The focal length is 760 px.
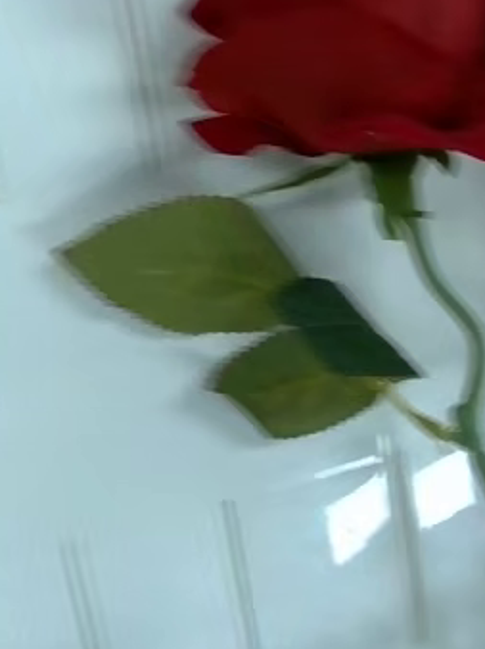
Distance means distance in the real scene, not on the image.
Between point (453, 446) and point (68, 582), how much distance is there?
0.434 ft

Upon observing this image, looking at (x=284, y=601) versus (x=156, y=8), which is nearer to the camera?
(x=156, y=8)

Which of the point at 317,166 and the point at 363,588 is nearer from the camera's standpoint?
the point at 317,166

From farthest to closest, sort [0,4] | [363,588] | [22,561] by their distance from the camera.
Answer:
1. [363,588]
2. [22,561]
3. [0,4]

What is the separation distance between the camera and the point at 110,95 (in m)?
0.207

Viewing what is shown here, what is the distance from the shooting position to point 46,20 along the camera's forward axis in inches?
7.80

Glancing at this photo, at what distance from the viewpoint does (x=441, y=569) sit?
268 mm

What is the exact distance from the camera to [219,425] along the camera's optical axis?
0.767 feet

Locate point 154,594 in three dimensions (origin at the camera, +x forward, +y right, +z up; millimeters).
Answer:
(239, -28, -83)

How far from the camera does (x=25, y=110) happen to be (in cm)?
20.1

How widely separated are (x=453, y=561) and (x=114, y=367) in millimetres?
139

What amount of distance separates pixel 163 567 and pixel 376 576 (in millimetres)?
74

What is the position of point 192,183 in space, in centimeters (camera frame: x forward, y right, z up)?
(21.8, -1.5, 4.1)

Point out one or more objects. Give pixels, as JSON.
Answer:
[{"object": "rose", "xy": [367, 31]}]

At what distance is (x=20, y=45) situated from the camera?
19.7cm

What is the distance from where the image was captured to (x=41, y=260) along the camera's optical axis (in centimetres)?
21.0

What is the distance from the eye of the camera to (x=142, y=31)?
8.10 inches

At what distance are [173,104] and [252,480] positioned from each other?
0.118 meters
